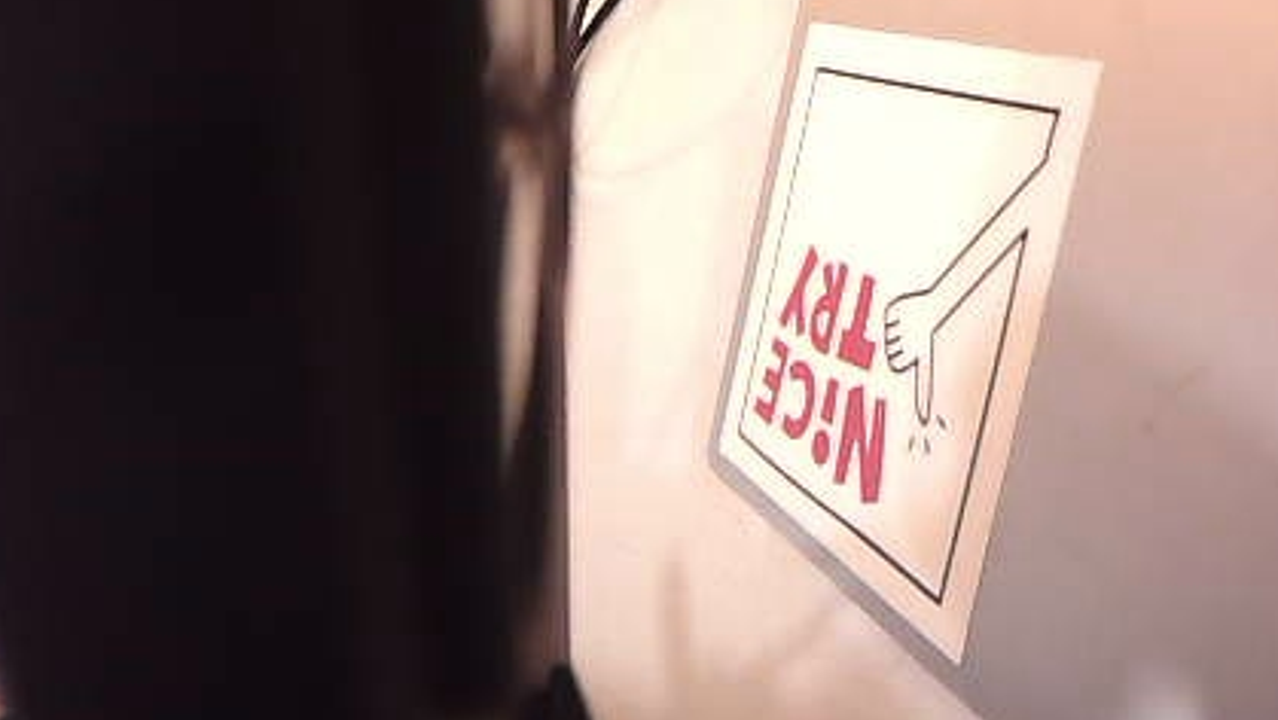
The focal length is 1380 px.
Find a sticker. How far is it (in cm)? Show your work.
Pixel: (928, 163)
Edges: (833, 560), (954, 43)
Size in the image = √((954 - 833)² + (560 - 43)²) = 531 px
Actual size ≈ 9.2 cm
Depth = focal length · actual size / size in the image = 1380 · 9.2 / 531 = 23.9 cm
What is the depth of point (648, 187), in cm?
39.6
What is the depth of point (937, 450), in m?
0.219
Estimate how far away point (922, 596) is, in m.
0.217
